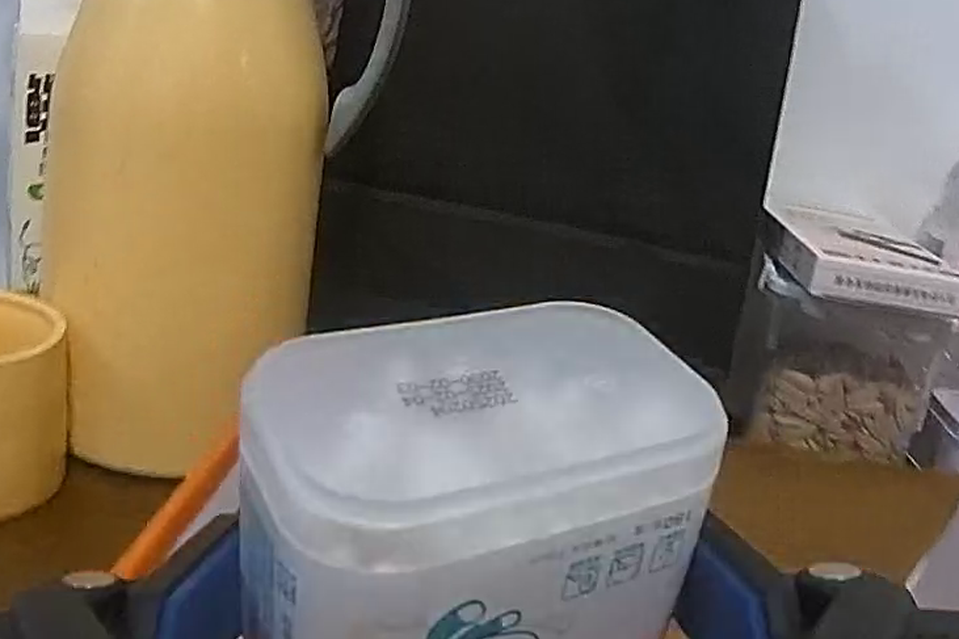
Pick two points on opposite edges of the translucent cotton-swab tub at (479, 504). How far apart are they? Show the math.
Physical size: about 5.7 cm
Opposite edges: (240, 556), (694, 548)
Size in the image = sqrt((694 - 240)^2 + (556 - 548)^2) = 454 px
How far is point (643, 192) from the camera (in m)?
0.532
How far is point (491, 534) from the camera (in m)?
0.106
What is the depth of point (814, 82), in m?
0.608
